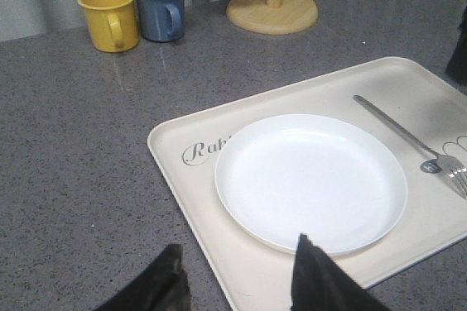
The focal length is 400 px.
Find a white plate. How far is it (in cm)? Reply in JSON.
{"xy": [313, 175], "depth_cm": 41.5}
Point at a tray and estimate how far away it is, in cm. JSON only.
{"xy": [252, 272], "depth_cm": 33.9}
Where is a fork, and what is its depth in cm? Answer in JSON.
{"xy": [453, 167], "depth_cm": 42.4}
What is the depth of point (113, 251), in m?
0.353
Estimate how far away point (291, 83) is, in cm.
53.3
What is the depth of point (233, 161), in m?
0.419
